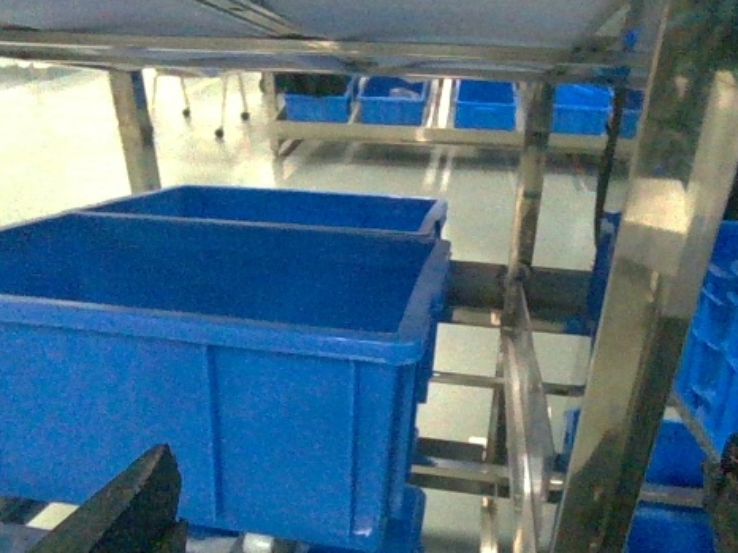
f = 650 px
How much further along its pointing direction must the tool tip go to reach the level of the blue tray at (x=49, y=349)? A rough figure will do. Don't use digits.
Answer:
twelve inches
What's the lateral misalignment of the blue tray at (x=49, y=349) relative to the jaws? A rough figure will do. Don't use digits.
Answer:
left nine inches
